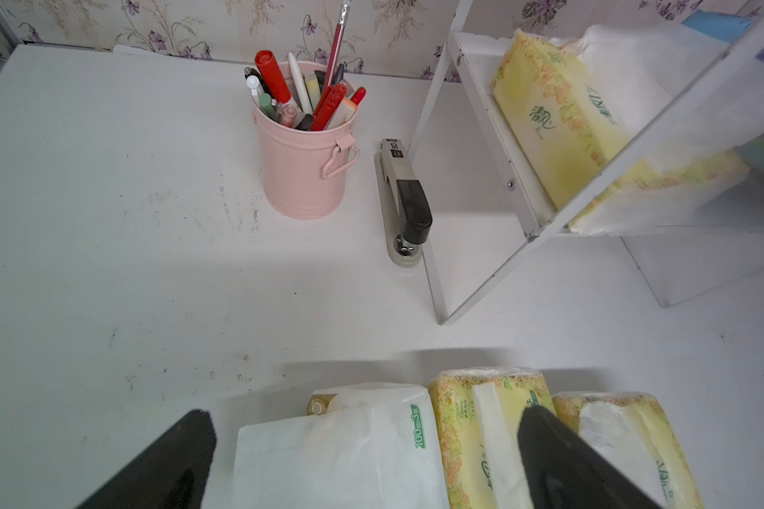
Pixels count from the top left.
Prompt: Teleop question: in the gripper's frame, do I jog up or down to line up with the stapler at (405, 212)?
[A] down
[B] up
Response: A

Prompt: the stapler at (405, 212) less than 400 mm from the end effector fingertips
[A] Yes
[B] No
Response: A

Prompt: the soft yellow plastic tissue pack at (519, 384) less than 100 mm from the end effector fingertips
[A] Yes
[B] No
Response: B

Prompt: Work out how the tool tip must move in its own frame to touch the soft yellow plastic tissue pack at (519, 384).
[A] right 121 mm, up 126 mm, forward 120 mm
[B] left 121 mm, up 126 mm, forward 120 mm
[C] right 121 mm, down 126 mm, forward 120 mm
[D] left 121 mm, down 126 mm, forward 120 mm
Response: C

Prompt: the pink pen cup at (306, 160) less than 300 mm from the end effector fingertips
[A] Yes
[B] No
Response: A

